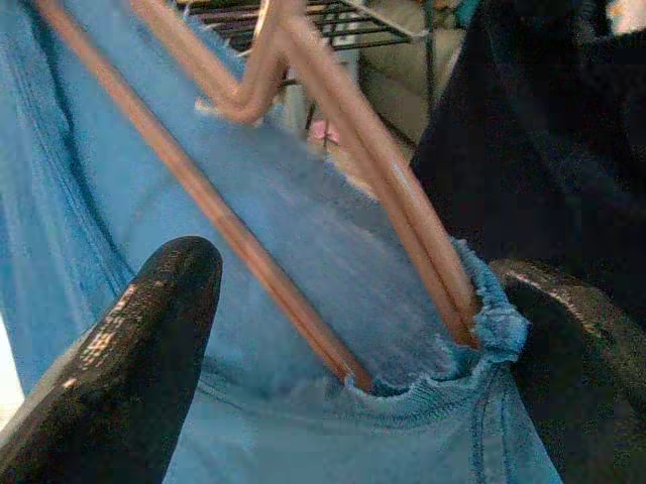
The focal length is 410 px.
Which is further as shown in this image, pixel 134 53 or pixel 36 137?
pixel 36 137

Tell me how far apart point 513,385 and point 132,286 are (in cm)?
7.7

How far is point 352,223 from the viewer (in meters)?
0.110

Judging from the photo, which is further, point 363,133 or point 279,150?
point 279,150

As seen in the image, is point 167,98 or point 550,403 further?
point 167,98

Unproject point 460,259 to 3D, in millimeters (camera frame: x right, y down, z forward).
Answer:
(28, 4, 87)

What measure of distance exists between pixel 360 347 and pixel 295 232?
0.039 metres

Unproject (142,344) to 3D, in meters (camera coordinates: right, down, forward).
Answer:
(-0.028, 0.016, 0.062)

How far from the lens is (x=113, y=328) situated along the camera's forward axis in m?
0.063

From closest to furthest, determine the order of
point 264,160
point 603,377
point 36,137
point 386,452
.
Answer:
point 603,377, point 386,452, point 264,160, point 36,137

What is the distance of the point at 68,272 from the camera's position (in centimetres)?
17.8

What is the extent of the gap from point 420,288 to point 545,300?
0.105 ft

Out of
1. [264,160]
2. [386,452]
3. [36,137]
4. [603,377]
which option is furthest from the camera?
[36,137]

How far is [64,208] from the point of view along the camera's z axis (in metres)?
0.171

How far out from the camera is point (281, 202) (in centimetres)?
12.3

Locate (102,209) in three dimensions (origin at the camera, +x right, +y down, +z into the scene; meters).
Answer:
(-0.093, -0.013, 0.169)

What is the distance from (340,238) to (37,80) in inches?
5.79

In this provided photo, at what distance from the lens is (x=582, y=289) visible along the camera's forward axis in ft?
0.252

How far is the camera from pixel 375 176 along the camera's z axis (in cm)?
8.5

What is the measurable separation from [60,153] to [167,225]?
0.062 metres

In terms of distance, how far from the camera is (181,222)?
0.147 meters

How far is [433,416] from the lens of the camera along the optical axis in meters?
0.091

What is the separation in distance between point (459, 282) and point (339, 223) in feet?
0.128
